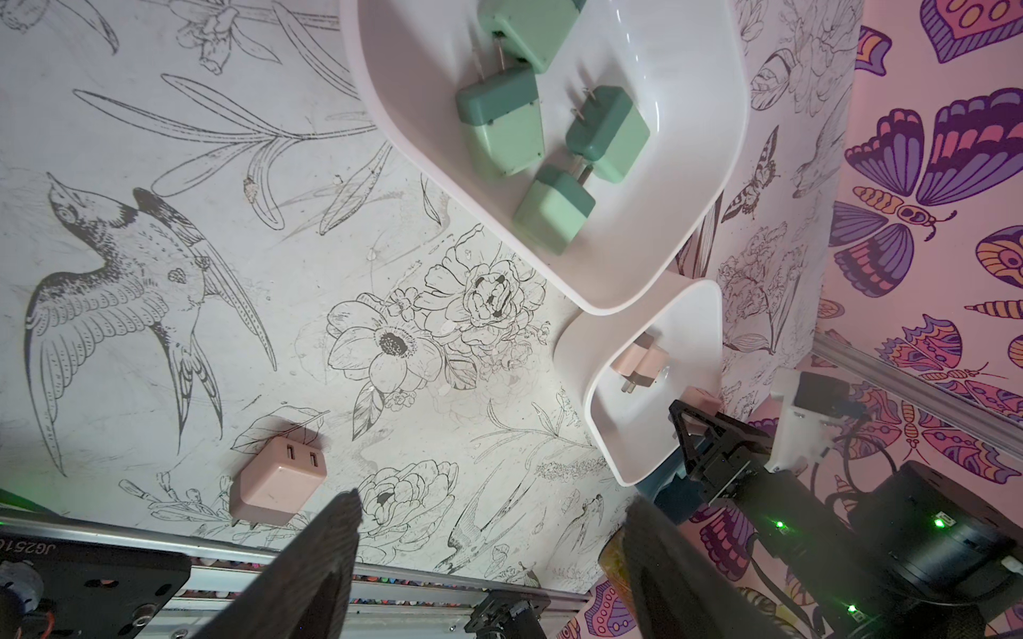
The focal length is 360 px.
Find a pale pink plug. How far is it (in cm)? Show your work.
Pixel: (275, 484)
Edge pixels: (250, 462), (302, 505)
Size in the image = √((302 − 250)² + (505 − 462)²) = 67 px
Actual size ≈ 4.4 cm
Distance = focal length × actual size / size in the image = 360 × 4.4 / 67 = 23.6 cm
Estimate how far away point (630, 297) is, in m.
0.262
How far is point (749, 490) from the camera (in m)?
0.330
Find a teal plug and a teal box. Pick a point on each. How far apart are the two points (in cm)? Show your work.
Teal plug: pixel (609, 134), depth ≈ 23.3 cm
Teal box: pixel (552, 214), depth ≈ 24.1 cm
Difference in the image plane ≈ 5.9 cm
Depth difference = 24.1 − 23.3 = 0.8 cm
Total distance = √(difference in the image plane² + depth difference²) = √(5.9² + 0.8²) = 6.0 cm
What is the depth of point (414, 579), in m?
0.412
